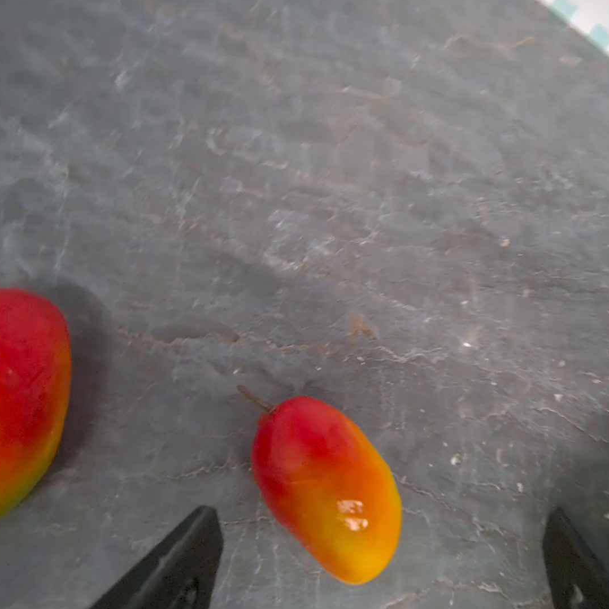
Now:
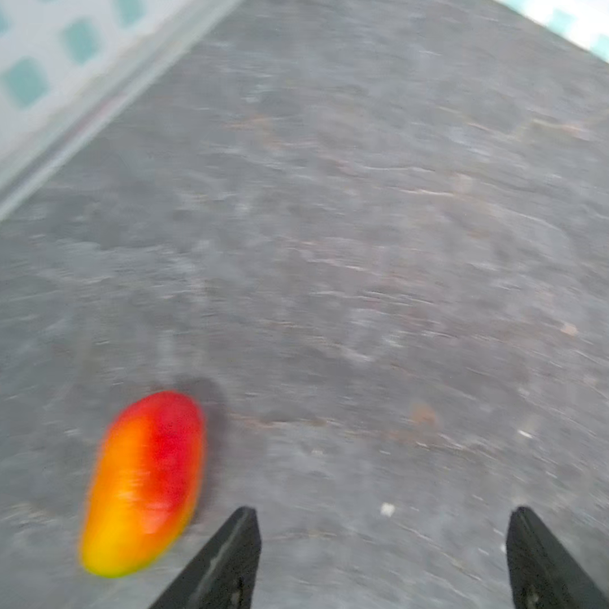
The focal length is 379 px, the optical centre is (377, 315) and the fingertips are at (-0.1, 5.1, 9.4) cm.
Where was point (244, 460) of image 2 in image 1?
[135, 385]
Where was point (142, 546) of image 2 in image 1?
out of view
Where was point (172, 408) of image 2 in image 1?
[12, 307]
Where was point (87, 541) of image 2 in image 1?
out of view
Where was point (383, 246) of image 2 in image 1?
[306, 143]
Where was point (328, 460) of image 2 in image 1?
[248, 379]
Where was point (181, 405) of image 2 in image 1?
[32, 308]
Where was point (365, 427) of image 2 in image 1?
[293, 341]
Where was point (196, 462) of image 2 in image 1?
[57, 380]
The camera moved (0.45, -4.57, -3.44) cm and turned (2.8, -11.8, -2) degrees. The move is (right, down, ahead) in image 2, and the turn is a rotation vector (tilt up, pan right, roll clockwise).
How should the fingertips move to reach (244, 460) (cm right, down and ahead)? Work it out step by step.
Match in image 1: (135, 385)
Lens distortion: small, but non-square pixels can throw off triangulation
Depth ≈ 23.1 cm
Right of the camera ≈ -8.1 cm
Down from the camera ≈ 8.3 cm
From the fingertips = (right, down, depth) − fingertips = (-8.1, 8.3, 23.1) − (-0.1, 5.1, 9.4) = (-8.0, 3.2, 13.7) cm
Is that point where the fingertips would close? no
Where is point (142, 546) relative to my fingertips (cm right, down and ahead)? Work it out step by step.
Match in image 1: out of view, so can't triangulate
Depth ≈ 17.6 cm
Right of the camera ≈ -11.0 cm
Down from the camera ≈ 10.1 cm
From the fingertips = (right, down, depth) − fingertips = (-11.0, 10.1, 17.6) − (-0.1, 5.1, 9.4) = (-10.9, 5.0, 8.2) cm
Is that point where the fingertips would close? no
